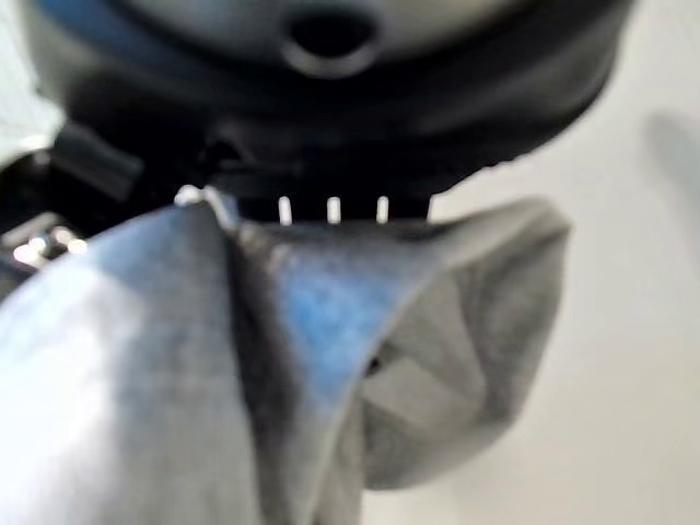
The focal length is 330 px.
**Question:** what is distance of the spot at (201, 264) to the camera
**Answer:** 7.5 centimetres

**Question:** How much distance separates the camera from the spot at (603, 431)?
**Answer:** 28.9 centimetres

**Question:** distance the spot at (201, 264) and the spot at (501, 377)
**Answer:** 9.0 centimetres

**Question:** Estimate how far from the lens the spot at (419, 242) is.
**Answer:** 6.9 centimetres

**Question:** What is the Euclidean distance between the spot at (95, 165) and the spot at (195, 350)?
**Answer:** 4.7 centimetres

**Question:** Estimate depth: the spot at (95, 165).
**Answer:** 7.2 centimetres

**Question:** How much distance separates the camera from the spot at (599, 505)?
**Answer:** 28.4 centimetres

